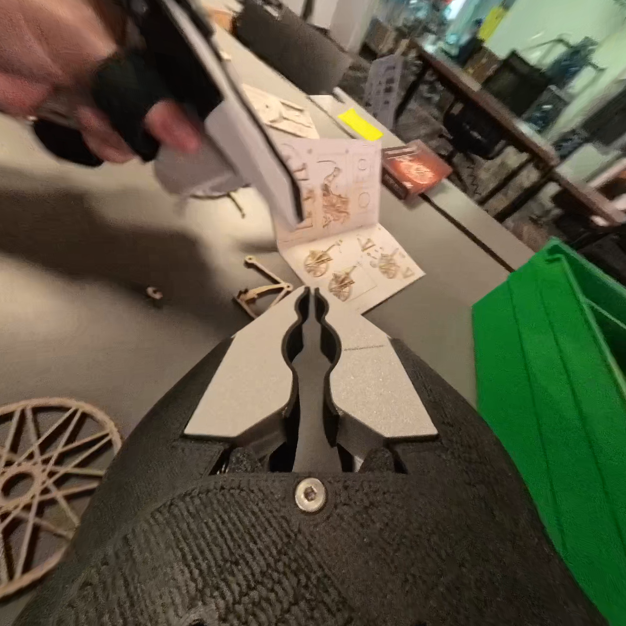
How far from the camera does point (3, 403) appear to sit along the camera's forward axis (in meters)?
0.115

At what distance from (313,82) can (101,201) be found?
0.527 m

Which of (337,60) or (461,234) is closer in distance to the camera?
(461,234)

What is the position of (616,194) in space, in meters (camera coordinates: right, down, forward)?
(3.926, -1.531, 3.402)

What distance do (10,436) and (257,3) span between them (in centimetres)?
78.1

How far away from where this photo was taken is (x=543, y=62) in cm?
408.1

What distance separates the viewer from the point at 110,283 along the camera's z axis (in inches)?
6.27

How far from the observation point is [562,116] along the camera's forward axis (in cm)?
449.4

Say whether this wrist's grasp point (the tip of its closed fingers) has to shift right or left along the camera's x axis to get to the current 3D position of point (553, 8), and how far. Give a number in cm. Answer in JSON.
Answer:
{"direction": "right", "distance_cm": 348.9}

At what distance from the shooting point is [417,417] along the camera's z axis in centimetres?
6.9

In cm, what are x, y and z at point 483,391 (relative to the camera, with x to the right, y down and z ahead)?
(15.4, 7.1, 23.7)

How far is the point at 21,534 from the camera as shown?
0.098 meters

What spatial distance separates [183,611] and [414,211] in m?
0.446

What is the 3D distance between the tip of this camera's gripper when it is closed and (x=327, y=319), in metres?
0.051

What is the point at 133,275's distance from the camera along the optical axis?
6.61 inches

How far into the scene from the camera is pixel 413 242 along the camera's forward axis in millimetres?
346

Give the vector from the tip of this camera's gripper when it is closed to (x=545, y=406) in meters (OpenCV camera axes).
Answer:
(0.158, 0.077, 0.025)

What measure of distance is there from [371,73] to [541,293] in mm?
2556

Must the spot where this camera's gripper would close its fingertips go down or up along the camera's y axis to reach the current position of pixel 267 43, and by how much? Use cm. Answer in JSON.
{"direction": "up", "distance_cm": 53.0}

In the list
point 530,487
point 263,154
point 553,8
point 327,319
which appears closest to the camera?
point 327,319

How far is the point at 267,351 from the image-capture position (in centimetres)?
9.0

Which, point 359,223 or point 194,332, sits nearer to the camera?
point 194,332

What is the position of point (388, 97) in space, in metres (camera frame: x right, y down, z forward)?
(0.561, -1.597, 1.945)

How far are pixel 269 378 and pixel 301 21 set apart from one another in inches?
28.73

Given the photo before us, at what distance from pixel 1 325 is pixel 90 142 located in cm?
10.6

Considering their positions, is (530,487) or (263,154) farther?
(530,487)

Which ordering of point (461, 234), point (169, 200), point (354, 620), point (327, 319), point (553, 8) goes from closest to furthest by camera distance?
1. point (354, 620)
2. point (327, 319)
3. point (169, 200)
4. point (461, 234)
5. point (553, 8)
